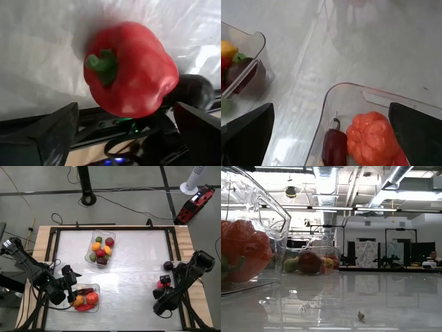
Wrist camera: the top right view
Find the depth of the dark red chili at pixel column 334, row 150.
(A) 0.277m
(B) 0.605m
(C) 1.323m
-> A
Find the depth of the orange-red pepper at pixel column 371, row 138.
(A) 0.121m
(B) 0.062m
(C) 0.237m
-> C
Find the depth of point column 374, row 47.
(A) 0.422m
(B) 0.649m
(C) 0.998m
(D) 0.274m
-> A
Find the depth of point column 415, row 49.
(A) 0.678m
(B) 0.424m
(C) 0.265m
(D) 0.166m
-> B
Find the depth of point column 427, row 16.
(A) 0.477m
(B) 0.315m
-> A
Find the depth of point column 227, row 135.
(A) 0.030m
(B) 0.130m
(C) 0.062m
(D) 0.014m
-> C
